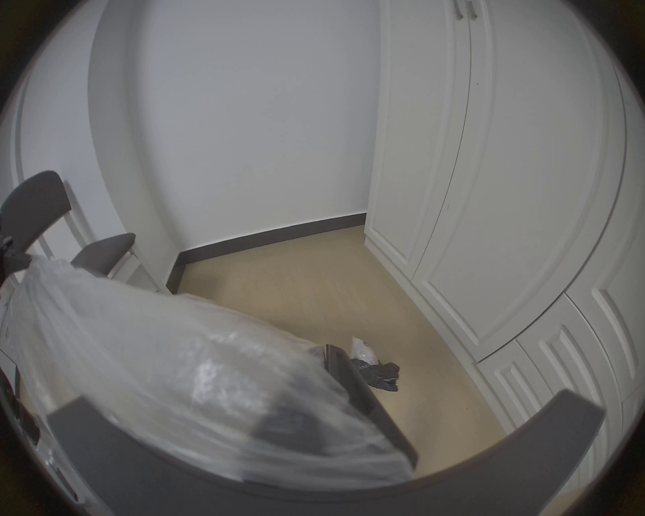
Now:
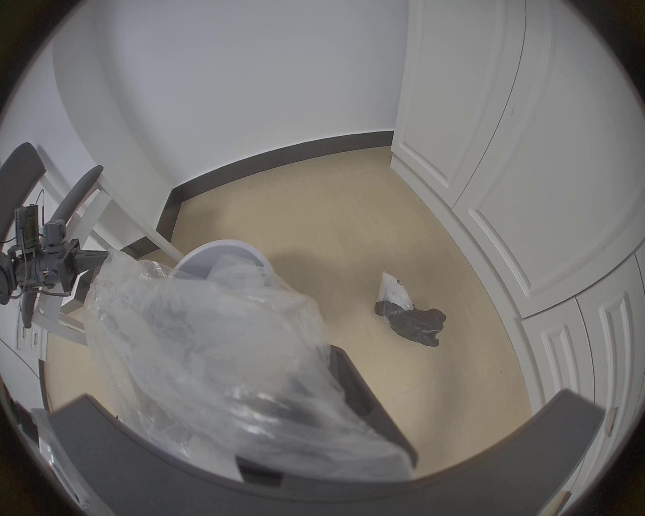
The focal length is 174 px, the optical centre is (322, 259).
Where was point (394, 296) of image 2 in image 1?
[362, 355]
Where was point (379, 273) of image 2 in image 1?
[350, 337]
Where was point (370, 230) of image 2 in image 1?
[346, 302]
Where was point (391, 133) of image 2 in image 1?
[364, 217]
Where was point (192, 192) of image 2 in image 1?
[197, 258]
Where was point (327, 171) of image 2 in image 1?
[312, 250]
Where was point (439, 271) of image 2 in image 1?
[402, 332]
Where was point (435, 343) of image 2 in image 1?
[395, 388]
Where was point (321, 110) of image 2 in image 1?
[309, 199]
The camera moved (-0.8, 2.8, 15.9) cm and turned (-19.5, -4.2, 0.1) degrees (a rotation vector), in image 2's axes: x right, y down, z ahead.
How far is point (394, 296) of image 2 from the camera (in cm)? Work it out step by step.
Same point in image 1: (362, 355)
Lens distortion: too large to triangulate
Depth ≈ 38.0 cm
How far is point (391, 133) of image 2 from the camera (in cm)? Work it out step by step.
Same point in image 1: (364, 217)
Lens distortion: too large to triangulate
Depth ≈ 79.0 cm
